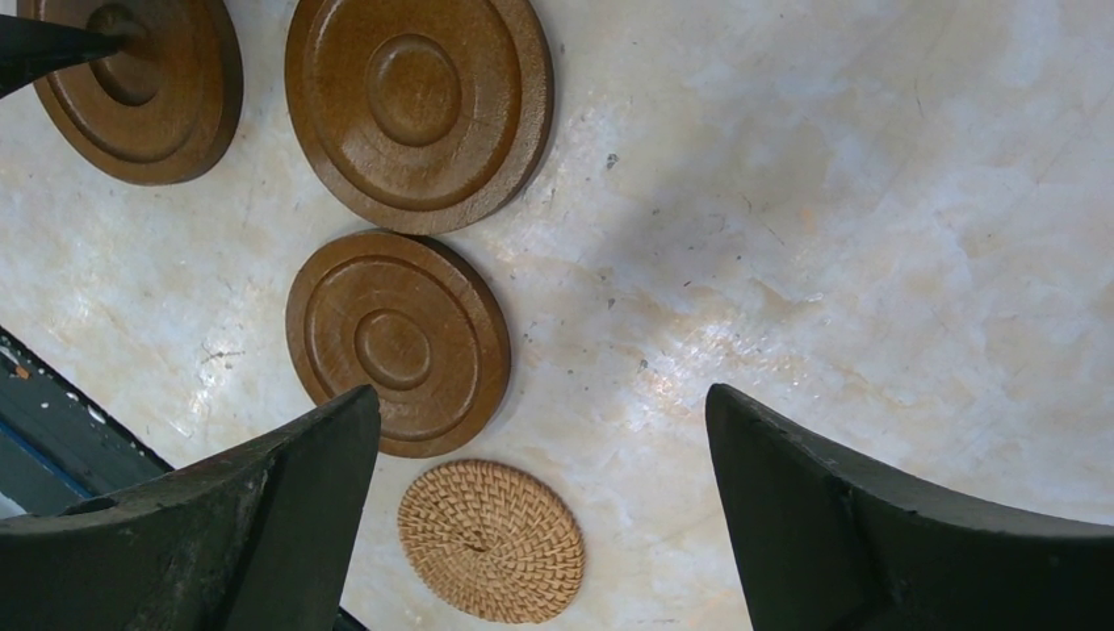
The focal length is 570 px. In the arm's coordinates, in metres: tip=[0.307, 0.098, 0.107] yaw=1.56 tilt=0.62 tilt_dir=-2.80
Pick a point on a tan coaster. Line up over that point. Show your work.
Tan coaster: at (490, 539)
Spot straight below the gripper: (600, 305)
Error right in the image: about -0.053 m
Error up in the image: about -0.127 m
Image right, in the arm's axes = (cos(yaw), sin(yaw)) = (cos(1.56), sin(1.56)) = (0.011, 1.000)
Image up, in the arm's axes = (-sin(yaw), cos(yaw)) = (-1.000, 0.011)
Move = error right * image right + error up * image up = -0.053 * (0.011, 1.000) + (-0.127) * (-1.000, 0.011) = (0.126, -0.054) m
Goal = tip + move = (0.307, 0.098) + (0.126, -0.054) = (0.433, 0.044) m
Length of the move = sqrt(0.126^2 + (-0.054)^2) = 0.137 m
Already lined up (within 0.02 m)? 0.137 >= 0.02, so no
